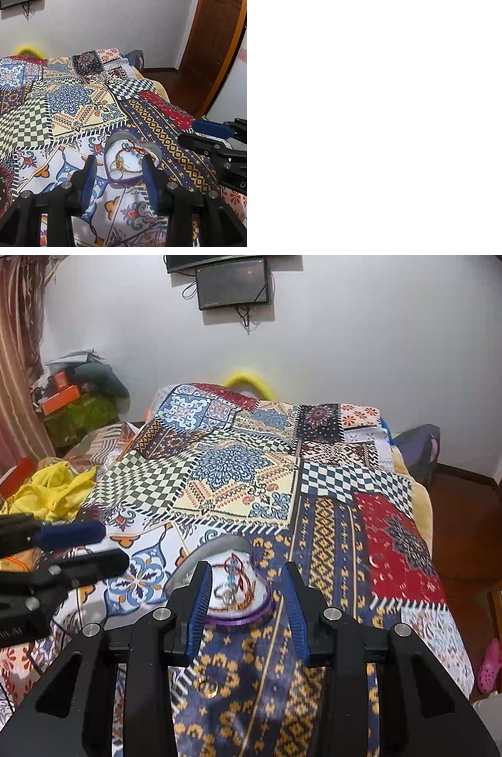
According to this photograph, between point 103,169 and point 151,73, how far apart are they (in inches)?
76.99

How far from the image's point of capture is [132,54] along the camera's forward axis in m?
1.39

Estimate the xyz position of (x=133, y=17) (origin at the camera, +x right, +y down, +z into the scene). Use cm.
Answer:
(11.3, -115.7, 121.7)

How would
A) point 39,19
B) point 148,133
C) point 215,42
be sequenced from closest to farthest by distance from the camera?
point 148,133, point 39,19, point 215,42

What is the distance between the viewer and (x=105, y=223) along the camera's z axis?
6.41 inches

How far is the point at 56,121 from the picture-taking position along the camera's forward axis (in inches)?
11.26

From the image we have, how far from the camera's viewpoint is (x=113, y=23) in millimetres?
1190

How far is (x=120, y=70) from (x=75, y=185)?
2.182ft

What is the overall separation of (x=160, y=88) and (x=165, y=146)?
0.37 metres

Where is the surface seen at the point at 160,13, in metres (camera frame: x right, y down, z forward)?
(0.465, -1.341, 1.284)

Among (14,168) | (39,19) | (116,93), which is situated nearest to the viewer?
(14,168)

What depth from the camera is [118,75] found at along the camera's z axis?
2.130 ft

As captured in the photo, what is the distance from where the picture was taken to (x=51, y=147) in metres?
0.25

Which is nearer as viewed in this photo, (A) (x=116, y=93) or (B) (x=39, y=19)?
(A) (x=116, y=93)

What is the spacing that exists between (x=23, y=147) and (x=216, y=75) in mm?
1955

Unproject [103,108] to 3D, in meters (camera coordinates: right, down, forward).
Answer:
(-0.047, -0.036, 0.334)

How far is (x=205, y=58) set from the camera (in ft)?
4.97

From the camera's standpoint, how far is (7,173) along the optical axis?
174 mm

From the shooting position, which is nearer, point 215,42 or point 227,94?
point 227,94

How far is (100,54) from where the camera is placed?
68.0cm

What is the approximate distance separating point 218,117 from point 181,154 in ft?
3.62

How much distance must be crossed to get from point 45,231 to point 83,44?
1477 millimetres
